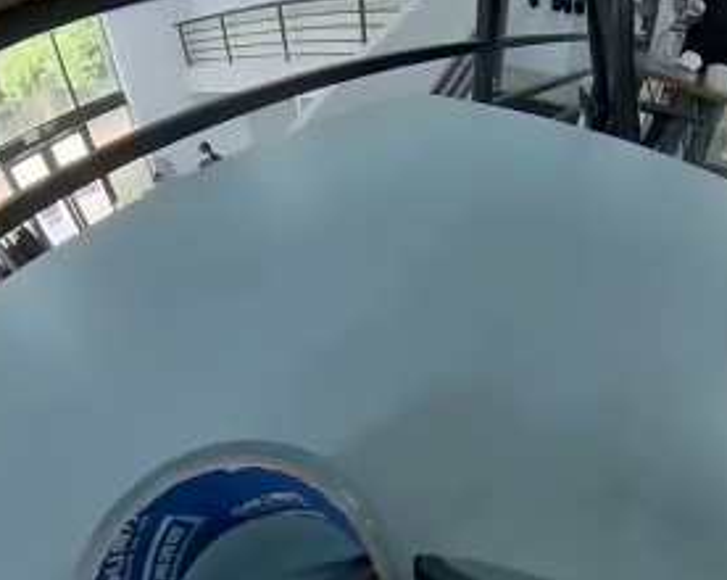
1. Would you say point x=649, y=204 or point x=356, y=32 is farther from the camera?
Point x=356, y=32.
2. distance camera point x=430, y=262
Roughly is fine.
Around 26 centimeters.
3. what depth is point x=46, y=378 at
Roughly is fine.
Around 21 centimeters.
